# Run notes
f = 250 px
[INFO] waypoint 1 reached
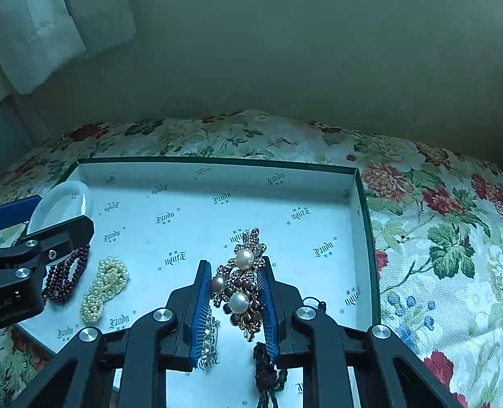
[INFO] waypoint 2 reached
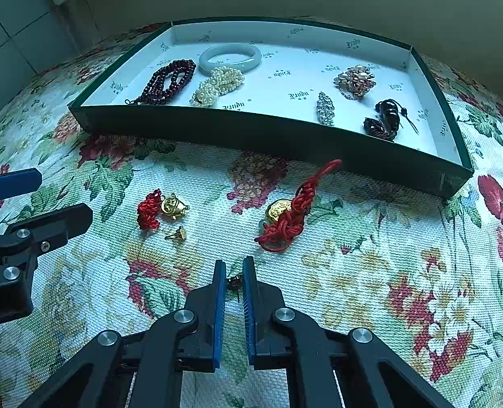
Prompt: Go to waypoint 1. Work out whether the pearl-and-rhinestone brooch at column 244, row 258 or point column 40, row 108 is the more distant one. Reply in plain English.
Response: Point column 40, row 108 is further.

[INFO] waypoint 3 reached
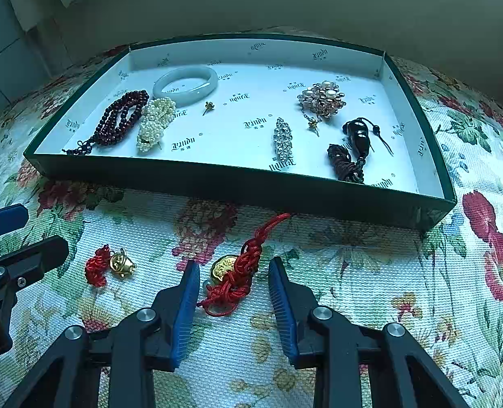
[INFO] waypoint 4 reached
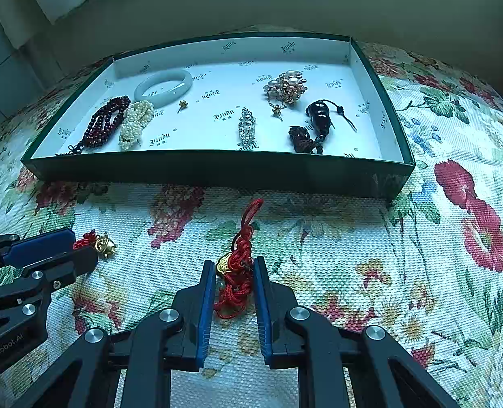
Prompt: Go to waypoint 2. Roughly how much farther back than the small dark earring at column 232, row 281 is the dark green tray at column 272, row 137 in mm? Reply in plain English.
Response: It's 27mm farther away.

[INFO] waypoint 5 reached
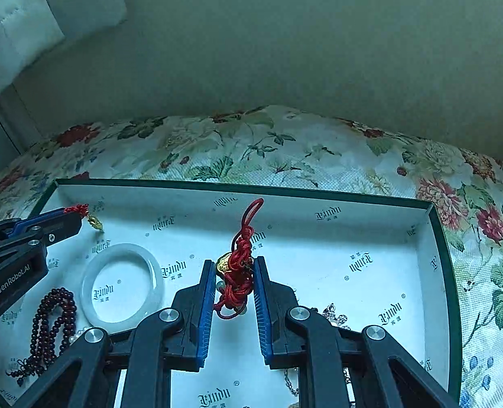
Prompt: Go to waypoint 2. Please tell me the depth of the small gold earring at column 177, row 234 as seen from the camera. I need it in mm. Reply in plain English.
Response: Approximately 140mm.

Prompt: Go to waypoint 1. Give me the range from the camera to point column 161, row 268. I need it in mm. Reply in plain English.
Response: I'd say 197mm.

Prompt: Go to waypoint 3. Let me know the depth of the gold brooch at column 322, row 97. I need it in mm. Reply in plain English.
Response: Roughly 189mm from the viewpoint.

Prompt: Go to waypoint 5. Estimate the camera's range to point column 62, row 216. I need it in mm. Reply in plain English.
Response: The depth is 140mm.

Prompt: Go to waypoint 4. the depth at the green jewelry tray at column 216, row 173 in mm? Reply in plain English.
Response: It's about 153mm away.

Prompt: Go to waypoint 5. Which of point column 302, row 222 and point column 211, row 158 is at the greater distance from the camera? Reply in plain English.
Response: Point column 211, row 158 is farther.

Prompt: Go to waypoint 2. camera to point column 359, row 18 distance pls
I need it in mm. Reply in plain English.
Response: Looks like 372mm.

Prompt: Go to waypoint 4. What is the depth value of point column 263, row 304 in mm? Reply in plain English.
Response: It's roughly 87mm from the lens.

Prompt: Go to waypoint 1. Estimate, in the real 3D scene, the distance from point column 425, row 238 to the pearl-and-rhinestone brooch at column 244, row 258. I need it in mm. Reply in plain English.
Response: 198mm

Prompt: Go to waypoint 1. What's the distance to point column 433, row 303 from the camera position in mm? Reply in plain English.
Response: Looks like 159mm.

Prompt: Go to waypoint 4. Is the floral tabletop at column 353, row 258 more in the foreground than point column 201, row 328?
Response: nope

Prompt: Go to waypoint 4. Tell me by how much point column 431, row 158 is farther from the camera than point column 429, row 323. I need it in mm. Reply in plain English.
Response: by 63mm

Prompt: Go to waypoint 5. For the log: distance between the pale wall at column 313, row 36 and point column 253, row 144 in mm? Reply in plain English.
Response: Looks like 182mm.

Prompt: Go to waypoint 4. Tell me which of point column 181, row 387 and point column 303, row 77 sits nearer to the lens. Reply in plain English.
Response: Point column 181, row 387 is nearer.

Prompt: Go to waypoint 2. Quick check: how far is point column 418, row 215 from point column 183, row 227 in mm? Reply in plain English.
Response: Looks like 153mm.

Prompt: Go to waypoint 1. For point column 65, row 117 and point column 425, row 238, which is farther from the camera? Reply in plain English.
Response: Point column 65, row 117 is the farther one.

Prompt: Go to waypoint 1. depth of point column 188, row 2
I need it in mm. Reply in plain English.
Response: The camera is 299mm from point column 188, row 2.

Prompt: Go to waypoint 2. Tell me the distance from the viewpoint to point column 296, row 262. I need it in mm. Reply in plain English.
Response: About 131mm from the camera.

